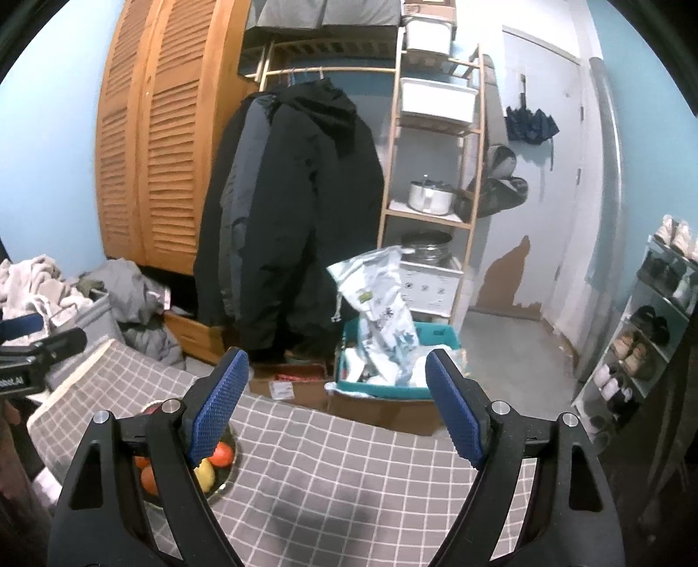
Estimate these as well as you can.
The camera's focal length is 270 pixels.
Between point (450,368) and point (417,430), the greater distance from the camera belongs to point (417,430).
For point (559,282) versus point (259,295), the deeper object is point (559,282).
The camera is separated from point (358,354) by 72.9cm.
As the crow flies, point (417,430) to point (450,368) is 72.8cm.
From the viewpoint of this photo, point (504,425) is 6.2cm away.
